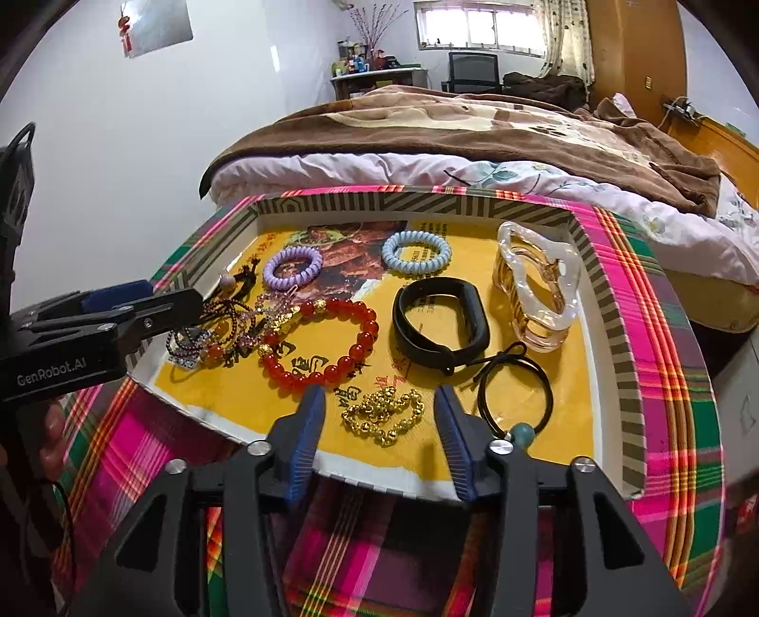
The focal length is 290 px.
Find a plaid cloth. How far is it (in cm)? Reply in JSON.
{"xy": [362, 551], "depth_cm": 10.2}
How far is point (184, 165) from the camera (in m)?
1.069
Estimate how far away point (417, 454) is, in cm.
13.0
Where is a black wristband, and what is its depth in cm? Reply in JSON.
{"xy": [417, 348], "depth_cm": 15.1}
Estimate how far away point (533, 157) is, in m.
0.508
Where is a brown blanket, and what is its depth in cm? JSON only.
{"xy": [378, 131], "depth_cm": 69.5}
